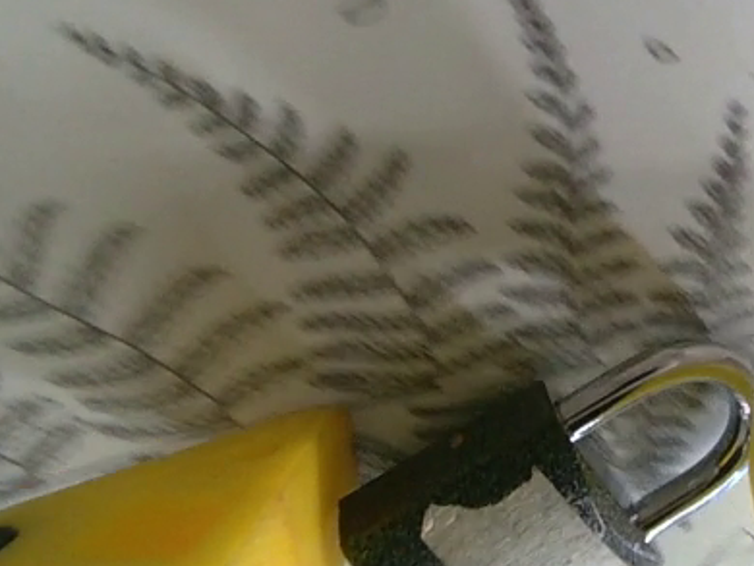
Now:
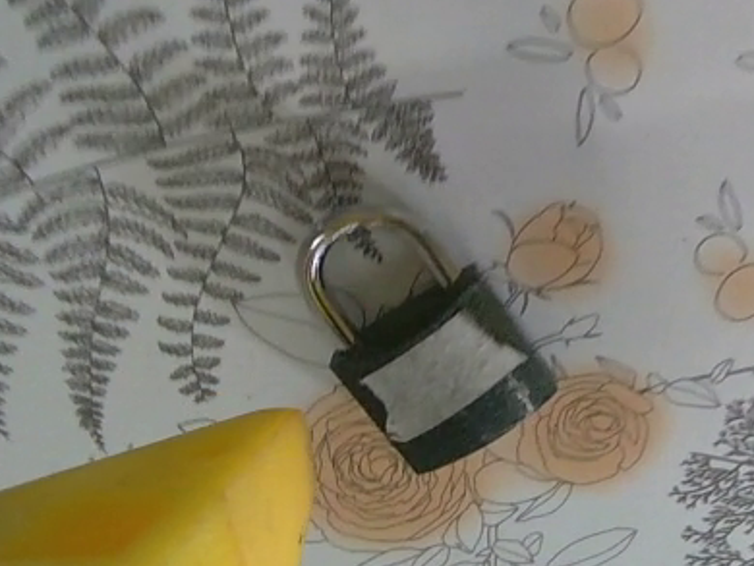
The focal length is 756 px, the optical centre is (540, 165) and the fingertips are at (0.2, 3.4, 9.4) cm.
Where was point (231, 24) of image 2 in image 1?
[568, 244]
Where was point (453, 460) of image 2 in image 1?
out of view
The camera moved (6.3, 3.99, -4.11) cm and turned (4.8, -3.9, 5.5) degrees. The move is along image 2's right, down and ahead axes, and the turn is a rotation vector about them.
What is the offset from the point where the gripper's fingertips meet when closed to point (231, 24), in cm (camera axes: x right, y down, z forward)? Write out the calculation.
Match in image 1: (568, 244)
Lens distortion: small
Corrected for the turn = (568, 244) rotated by (-4.8, 3.9, -5.5) degrees = (631, 304)
Shift in x = 631 - 231 = 400 px
Pixels from centre = 631 - 540 = 91 px
Depth = (focal length · move right - pixels from centre · move ahead) / shift = (756 · 6.3 - 91 · (-4.11)) / 400 = (4762.8 - (-374.01)) / 400 = 5136.81 / 400 = 12.8 cm
Right of the camera = (x - centre x) · depth / focal length = (231 - 540) · 12.8 / 756 = -5.2 cm
Down from the camera = (y - centre y) · depth / focal length = (24 - 165) · 12.8 / 756 = -2.4 cm
Offset = (right, down, depth) - fingertips = (-5.2, -2.4, 12.8) - (0.2, 3.4, 9.4) = (-5.4, -5.8, 3.4) cm
Is that point where the fingertips would close? no
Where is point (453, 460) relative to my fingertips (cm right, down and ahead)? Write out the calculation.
Match in image 1: out of view, so can't triangulate
Depth ≈ 14.0 cm
Right of the camera = (x - centre x) · depth / focal length = (453 - 540) · 14.0 / 756 = -1.6 cm
Down from the camera = (y - centre y) · depth / focal length = (460 - 165) · 14.0 / 756 = 5.5 cm
Offset = (right, down, depth) - fingertips = (-1.6, 5.5, 14.0) - (0.2, 3.4, 9.4) = (-1.8, 2.1, 4.6) cm
Is that point where the fingertips would close? no
